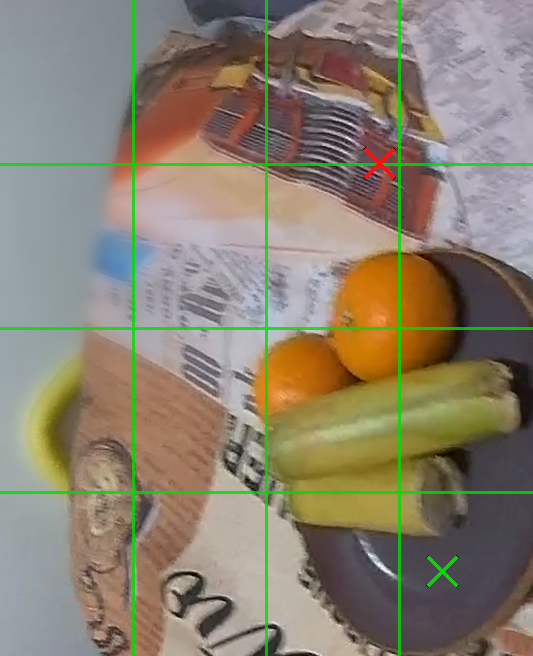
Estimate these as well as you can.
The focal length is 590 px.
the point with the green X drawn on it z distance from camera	24.4 cm
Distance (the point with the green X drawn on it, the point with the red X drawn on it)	22.6 cm
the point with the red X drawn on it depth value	33.3 cm
